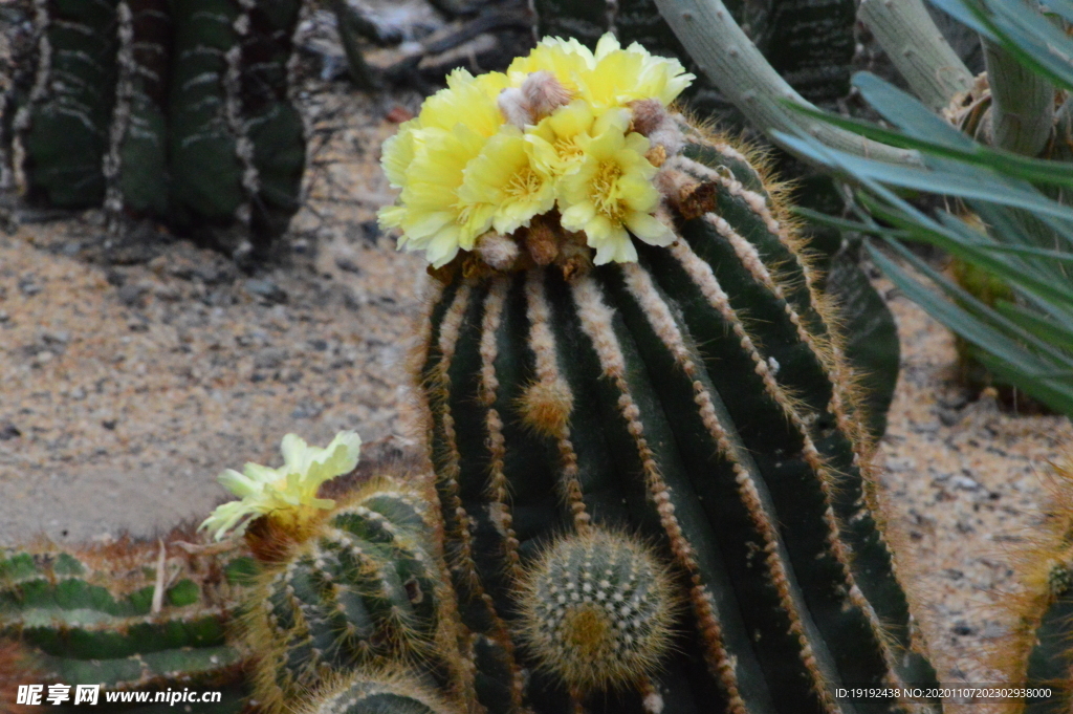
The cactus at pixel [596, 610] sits 79 centimetres from the camera.
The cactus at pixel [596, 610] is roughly 8 centimetres across.
